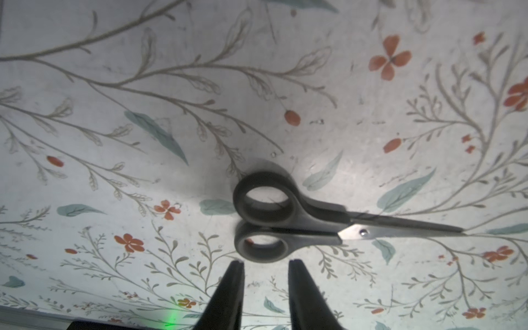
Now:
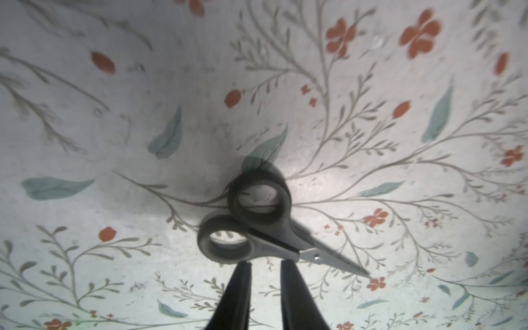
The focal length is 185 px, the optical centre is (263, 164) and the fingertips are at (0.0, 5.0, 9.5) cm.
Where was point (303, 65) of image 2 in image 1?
[473, 117]
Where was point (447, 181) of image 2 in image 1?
out of view
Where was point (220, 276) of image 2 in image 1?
[324, 286]
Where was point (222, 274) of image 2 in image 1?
[326, 284]
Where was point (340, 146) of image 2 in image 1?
[484, 188]
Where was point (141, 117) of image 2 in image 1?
[307, 158]
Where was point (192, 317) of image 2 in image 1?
[287, 313]
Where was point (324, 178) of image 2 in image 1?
[455, 215]
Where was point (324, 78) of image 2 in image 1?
[491, 128]
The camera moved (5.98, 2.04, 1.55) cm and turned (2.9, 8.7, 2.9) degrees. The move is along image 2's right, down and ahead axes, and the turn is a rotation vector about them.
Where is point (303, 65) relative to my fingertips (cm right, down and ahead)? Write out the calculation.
Same point in image 1: (473, 117)
Lens distortion: small
Corrected for the turn = (473, 117) rotated by (-2.9, -8.7, -2.9) degrees = (414, 124)
Shift in x = 414 − 303 = 111 px
Pixels from centre = 414 − 263 = 151 px
Depth = (focal length × move right − pixels from centre × move ahead) ÷ shift = (185 × 5.98 − 151 × 1.55) ÷ 111 = (1106.3 − 234.05) ÷ 111 = 872.25 ÷ 111 = 7.9 cm
Right of the camera ≈ 1.7 cm
Down from the camera ≈ -4.0 cm
From the fingertips = (right, down, depth) − fingertips = (1.7, -4.0, 7.9) − (0.0, 5.0, 9.5) = (1.7, -9.0, -1.6) cm
Would the fingertips close on that exact spot? no
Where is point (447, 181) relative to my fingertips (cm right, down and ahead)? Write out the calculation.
Same point in image 1: out of view, so can't triangulate
Estimated depth ≈ 11.6 cm
Right of the camera = (x − centre x) × depth ÷ focal length = (447 − 263) × 11.6 ÷ 185 = 11.5 cm
Down from the camera = (y − centre y) × depth ÷ focal length = (181 − 164) × 11.6 ÷ 185 = 1.1 cm
From the fingertips = (right, down, depth) − fingertips = (11.5, 1.1, 11.6) − (0.0, 5.0, 9.5) = (11.5, -3.9, 2.1) cm
Would the fingertips close on that exact spot? no
